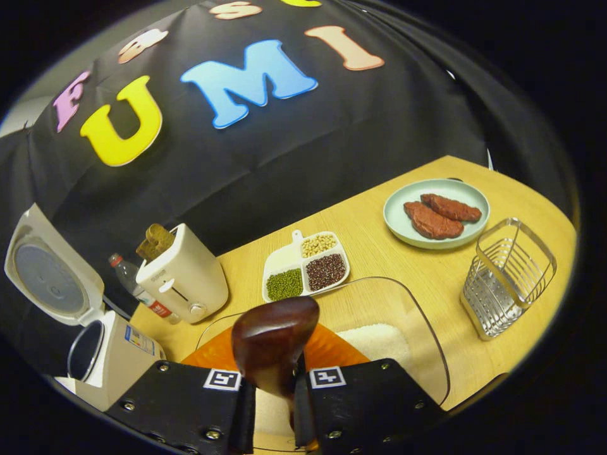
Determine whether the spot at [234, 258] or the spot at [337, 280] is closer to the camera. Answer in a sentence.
Of the spot at [234, 258] and the spot at [337, 280], the one in front from the camera's view is the spot at [337, 280].
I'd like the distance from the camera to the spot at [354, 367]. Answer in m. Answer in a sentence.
Along the camera's viewing axis, the spot at [354, 367] is 0.066 metres out.
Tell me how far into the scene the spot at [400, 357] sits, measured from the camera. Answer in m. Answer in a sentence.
The photo places the spot at [400, 357] at a depth of 0.150 metres.
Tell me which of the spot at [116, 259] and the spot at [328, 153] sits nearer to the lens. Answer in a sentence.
Comparing how far the spot at [116, 259] and the spot at [328, 153] are from the camera, the nearer is the spot at [116, 259].
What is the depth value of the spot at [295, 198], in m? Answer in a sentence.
The distance between the camera and the spot at [295, 198] comes out to 0.575 metres.
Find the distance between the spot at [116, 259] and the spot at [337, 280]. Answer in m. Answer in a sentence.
The distance of the spot at [116, 259] from the spot at [337, 280] is about 0.393 metres.
